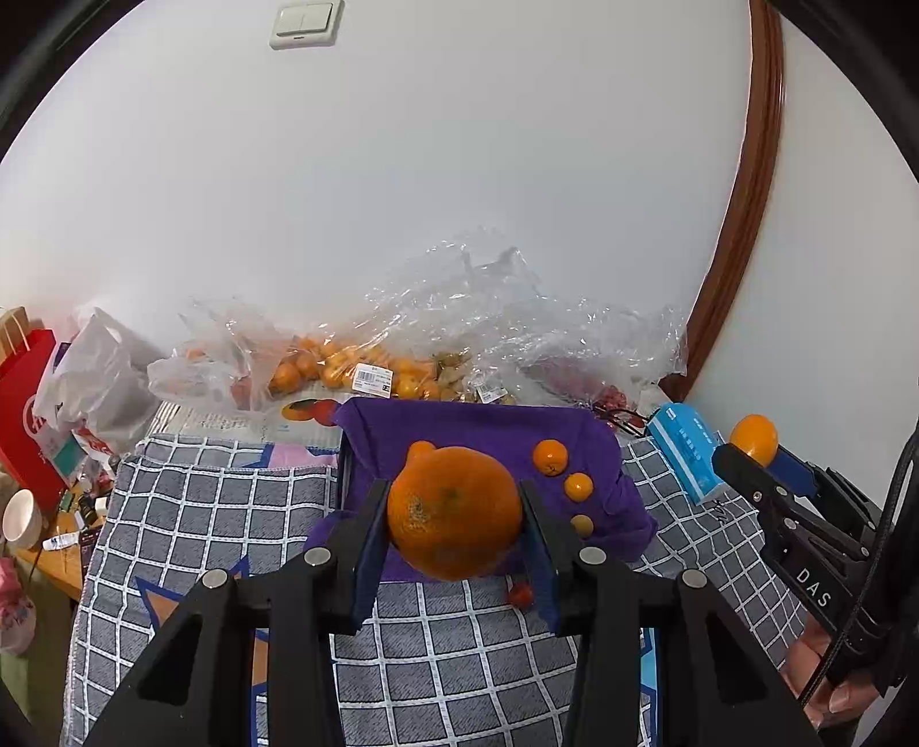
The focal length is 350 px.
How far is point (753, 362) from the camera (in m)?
0.505
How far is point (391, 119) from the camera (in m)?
0.342
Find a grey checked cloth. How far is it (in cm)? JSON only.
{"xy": [445, 665], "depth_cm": 22.8}
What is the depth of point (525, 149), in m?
0.393
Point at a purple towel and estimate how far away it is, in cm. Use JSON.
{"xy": [381, 429], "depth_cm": 41.1}
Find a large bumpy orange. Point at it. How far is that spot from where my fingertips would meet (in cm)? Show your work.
Where the fingertips would meet: pixel (453, 491), depth ≈ 13.1 cm
Large bumpy orange: pixel (454, 515), depth ≈ 9.2 cm
Forward = object depth - fingertip depth = 9.2 - 13.1 = -3.9 cm
Right of the fingertips ≈ 0.0 cm
Down from the fingertips ≈ -0.3 cm
Distance = √(forward² + right² + down²) = √((-3.9)² + 0.0² + (-0.3)²) = 3.9 cm
